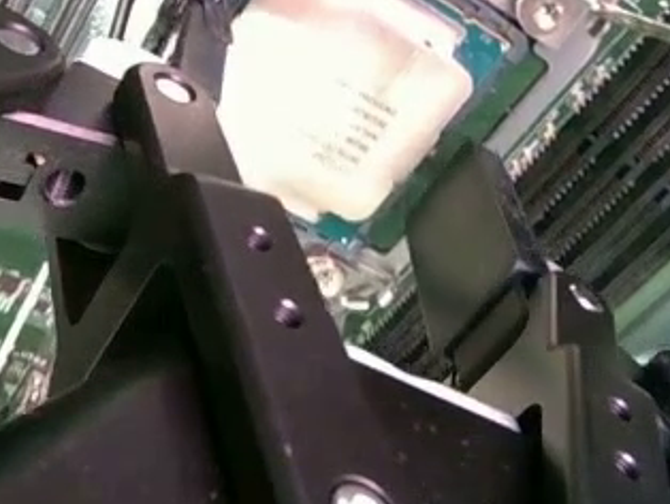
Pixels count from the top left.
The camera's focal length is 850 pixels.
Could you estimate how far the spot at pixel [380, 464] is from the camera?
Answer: 7.2 cm
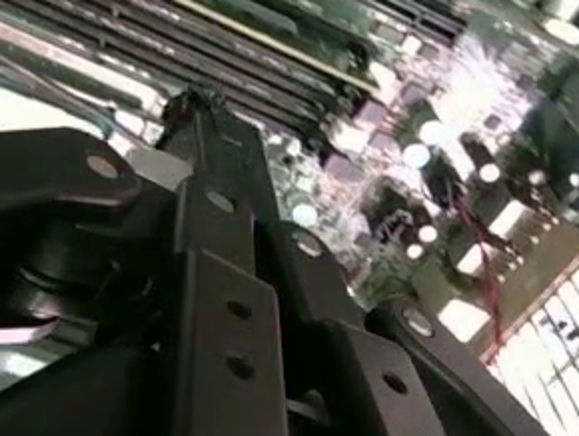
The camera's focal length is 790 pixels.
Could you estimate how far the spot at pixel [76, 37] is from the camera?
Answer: 23.4 cm
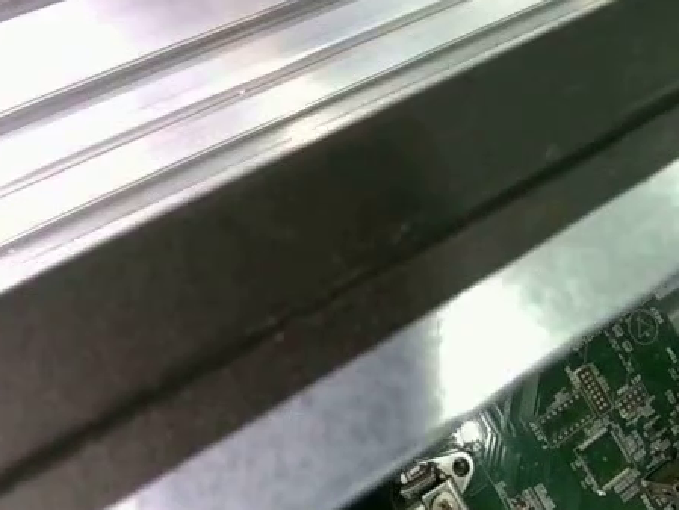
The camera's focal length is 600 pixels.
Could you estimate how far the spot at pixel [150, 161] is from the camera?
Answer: 19.9 cm
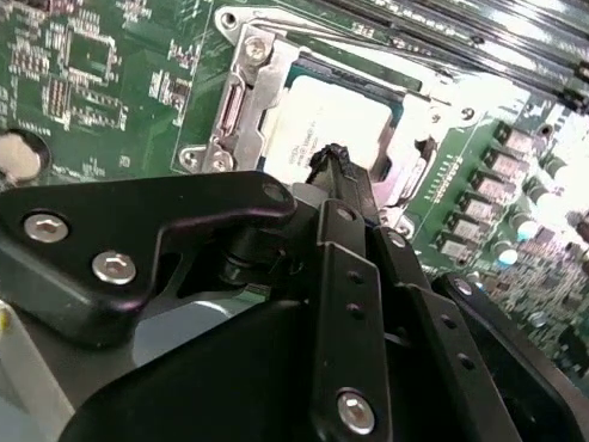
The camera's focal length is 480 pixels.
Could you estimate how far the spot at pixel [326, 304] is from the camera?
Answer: 8.3 cm
